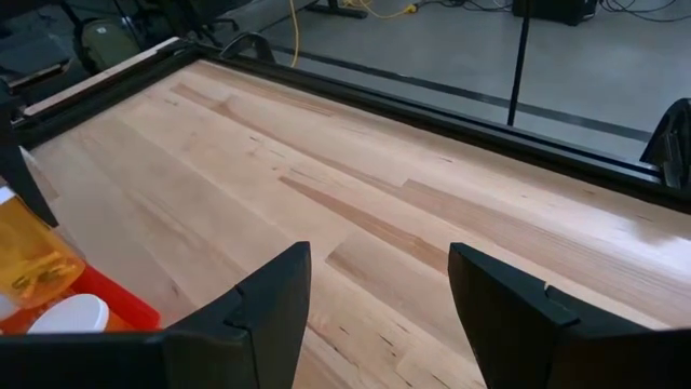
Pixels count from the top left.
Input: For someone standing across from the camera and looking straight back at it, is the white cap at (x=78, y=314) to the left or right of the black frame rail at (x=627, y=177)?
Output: right
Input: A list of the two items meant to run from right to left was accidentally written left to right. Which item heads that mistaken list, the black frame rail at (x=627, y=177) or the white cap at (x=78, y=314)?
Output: the white cap
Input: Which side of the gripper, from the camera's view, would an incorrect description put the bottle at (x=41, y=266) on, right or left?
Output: right
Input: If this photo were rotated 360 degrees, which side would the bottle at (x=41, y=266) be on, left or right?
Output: left
